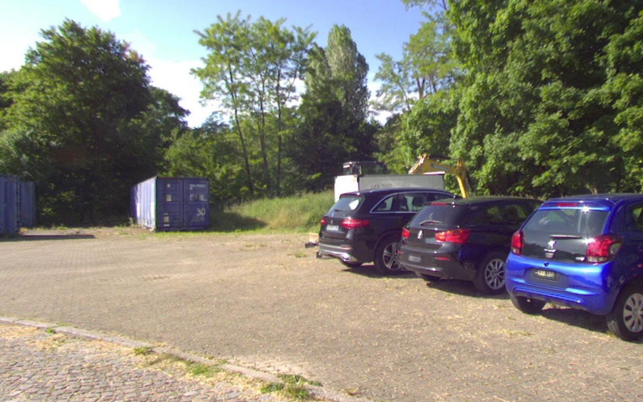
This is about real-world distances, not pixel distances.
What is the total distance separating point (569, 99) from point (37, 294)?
1839cm

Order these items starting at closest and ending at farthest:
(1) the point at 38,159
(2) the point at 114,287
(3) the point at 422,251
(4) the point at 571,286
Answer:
1. (4) the point at 571,286
2. (3) the point at 422,251
3. (2) the point at 114,287
4. (1) the point at 38,159

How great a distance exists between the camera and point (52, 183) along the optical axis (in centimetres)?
3666

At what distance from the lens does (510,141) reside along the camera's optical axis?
2233cm

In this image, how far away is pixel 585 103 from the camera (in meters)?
19.3

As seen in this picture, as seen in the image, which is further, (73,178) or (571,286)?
(73,178)

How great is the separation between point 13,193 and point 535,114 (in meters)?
22.0

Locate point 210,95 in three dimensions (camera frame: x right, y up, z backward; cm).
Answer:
(-843, 785, -4090)

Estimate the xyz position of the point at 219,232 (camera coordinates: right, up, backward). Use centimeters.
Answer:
(-496, -148, -2607)

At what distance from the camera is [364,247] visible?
31.4 feet

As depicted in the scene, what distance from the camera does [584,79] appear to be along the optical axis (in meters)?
21.6

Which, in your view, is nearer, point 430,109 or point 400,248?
point 400,248

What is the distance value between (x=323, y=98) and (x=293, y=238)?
24109 millimetres

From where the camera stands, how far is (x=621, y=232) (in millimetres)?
5176

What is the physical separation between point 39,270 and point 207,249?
561 centimetres

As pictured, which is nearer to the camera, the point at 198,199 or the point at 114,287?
the point at 114,287

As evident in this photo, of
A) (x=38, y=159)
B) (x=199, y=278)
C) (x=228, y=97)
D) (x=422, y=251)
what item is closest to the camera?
(x=422, y=251)

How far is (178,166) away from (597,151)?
4068cm

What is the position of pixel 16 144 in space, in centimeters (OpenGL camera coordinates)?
(-1923, 345, -3473)

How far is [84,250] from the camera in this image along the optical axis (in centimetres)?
1823

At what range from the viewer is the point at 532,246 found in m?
5.95

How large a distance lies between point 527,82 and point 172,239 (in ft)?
54.5

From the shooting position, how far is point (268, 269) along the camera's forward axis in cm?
1185
